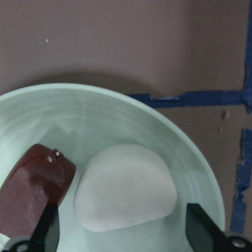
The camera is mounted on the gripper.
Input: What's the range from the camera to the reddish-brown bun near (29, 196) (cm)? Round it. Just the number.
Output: 14
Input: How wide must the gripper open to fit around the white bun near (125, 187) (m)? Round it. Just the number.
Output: 0.07
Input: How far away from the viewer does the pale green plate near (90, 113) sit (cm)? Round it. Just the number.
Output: 16
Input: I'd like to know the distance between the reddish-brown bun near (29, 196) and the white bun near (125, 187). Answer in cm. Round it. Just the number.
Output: 6
